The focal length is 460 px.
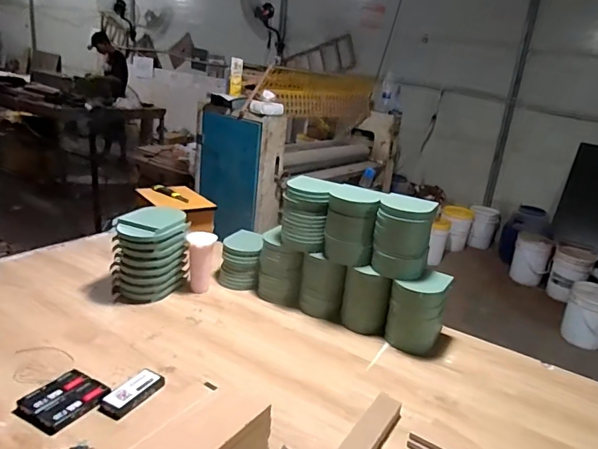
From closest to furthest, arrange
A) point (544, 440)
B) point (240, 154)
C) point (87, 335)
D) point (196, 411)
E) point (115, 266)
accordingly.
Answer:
point (196, 411) → point (544, 440) → point (87, 335) → point (115, 266) → point (240, 154)

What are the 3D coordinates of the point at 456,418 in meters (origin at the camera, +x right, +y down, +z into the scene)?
(0.352, 0.431, 0.995)

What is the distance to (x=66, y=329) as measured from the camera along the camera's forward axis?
1197mm

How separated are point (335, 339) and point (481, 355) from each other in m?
0.40

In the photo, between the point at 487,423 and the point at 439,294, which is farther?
the point at 439,294

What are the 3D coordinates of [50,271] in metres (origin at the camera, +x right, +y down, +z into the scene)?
(-0.753, 0.145, 1.451)

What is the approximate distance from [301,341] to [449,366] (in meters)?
0.40

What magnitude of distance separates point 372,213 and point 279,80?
179.0 centimetres

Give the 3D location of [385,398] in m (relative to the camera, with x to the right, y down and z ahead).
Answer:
(0.197, 0.393, 1.018)

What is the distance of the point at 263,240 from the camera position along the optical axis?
145.4 centimetres

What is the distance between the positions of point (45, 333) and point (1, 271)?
39.2cm

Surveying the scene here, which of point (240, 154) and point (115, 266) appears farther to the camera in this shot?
point (240, 154)

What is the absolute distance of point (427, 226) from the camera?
49.40 inches

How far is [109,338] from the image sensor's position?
3.869 ft

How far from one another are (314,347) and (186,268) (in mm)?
485

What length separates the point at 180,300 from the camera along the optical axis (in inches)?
54.14

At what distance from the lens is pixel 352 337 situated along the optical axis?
1.30 metres

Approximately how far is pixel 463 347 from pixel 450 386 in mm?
190

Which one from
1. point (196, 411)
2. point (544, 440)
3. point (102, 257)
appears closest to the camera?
point (196, 411)

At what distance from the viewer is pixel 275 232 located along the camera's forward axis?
1412mm

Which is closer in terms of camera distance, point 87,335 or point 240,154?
point 87,335

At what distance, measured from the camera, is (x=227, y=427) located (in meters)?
0.78

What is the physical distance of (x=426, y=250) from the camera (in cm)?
131.2
